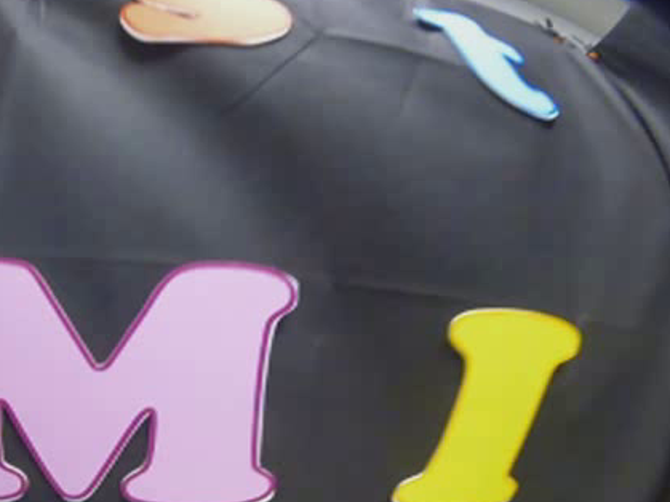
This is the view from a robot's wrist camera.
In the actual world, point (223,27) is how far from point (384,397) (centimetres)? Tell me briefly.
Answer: The segment joining point (223,27) and point (384,397) has a length of 46.2 centimetres.
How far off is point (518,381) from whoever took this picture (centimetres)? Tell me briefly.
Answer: Point (518,381) appears at a camera distance of 55.5 centimetres.
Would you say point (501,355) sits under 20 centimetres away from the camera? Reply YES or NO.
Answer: NO.
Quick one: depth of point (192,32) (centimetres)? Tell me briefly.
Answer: The depth of point (192,32) is 49.9 centimetres.
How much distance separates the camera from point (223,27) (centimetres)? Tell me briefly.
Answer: The z-distance from the camera to point (223,27) is 51.3 centimetres.
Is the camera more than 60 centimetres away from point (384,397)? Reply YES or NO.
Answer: NO.
